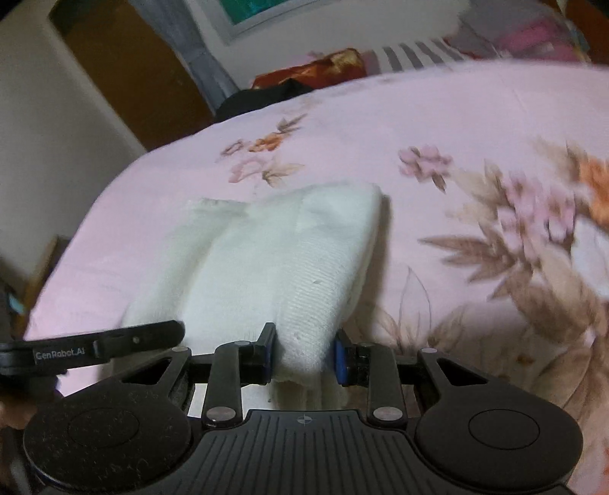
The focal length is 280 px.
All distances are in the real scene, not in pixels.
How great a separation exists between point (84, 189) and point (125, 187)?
1879mm

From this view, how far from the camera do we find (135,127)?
1.934 m

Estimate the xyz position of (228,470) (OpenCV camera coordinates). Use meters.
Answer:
(-0.013, 0.037, 0.039)

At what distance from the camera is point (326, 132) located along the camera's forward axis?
29.5cm

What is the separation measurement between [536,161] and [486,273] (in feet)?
0.417

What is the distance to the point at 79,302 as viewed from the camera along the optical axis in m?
0.328

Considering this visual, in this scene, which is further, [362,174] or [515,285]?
[362,174]

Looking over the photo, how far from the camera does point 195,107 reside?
176.1cm

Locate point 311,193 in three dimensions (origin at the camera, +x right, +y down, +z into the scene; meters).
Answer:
(0.005, -0.044, 0.178)

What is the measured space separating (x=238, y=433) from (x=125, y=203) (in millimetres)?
520

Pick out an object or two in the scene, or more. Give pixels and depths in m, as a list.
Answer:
- red patterned cushion (324, 65): 1.027 m
- brown door (126, 69): 1.452 m
- dark cloth (267, 95): 0.924 m

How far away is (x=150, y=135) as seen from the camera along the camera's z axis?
2.001 m

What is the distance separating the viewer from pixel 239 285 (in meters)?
0.155

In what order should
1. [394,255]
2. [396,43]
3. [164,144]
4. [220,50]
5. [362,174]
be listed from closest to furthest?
[394,255], [362,174], [396,43], [220,50], [164,144]

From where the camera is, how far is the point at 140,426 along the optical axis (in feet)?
0.149

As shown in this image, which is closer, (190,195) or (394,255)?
(394,255)

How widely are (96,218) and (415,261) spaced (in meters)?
0.622

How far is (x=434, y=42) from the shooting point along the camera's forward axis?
1106 millimetres
